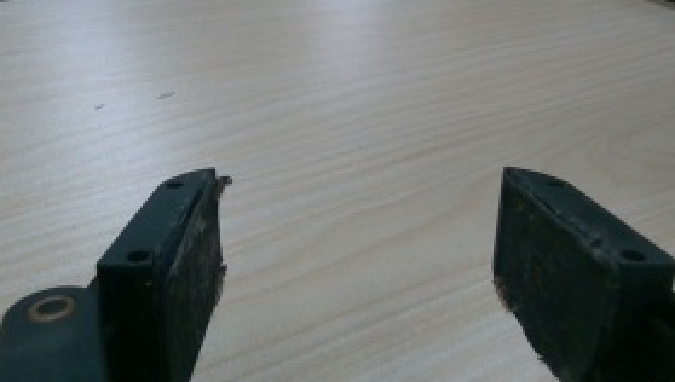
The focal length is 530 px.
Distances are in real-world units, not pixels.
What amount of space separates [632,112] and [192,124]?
9.27 inches

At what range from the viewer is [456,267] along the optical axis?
0.625 feet

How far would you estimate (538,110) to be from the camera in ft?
0.946

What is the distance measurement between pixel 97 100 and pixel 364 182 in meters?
0.152

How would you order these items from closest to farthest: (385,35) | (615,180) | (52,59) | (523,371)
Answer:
(523,371) → (615,180) → (52,59) → (385,35)

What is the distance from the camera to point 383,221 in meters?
0.208

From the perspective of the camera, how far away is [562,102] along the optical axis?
0.296 metres

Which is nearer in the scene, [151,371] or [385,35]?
[151,371]

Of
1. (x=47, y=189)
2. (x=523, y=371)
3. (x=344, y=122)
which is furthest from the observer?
(x=344, y=122)

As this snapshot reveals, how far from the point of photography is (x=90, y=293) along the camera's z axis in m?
0.067

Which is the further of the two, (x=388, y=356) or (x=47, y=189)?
(x=47, y=189)

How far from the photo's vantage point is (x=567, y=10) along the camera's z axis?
425 mm

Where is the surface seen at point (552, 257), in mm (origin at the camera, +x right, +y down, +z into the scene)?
(32, 10, 81)

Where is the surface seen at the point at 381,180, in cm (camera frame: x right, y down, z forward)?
(1.9, -0.5, 22.9)

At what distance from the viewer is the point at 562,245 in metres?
0.079

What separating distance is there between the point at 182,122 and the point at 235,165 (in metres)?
0.048

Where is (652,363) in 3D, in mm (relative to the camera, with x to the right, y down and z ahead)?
(40, 22, 68)

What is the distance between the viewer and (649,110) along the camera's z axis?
294 mm

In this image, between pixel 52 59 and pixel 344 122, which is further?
pixel 52 59

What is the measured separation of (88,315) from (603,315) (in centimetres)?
6.5

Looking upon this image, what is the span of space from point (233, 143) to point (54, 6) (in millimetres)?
239

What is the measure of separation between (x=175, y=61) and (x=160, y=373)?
0.899 ft

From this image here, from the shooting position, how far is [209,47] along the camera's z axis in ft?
1.091
